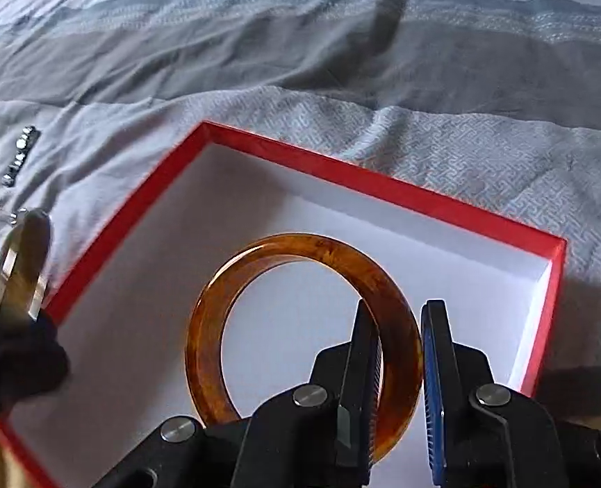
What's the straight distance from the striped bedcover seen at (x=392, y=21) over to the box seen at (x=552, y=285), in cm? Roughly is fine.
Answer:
About 32 cm, straight-line.
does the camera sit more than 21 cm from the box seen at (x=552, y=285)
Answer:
no
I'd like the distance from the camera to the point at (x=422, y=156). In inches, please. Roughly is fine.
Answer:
Looks like 10 in.
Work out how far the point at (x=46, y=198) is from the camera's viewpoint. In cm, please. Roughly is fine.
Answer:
29 cm, roughly.
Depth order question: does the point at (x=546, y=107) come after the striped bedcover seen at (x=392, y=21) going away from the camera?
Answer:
no
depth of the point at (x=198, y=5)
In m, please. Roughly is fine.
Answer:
Approximately 0.46 m.
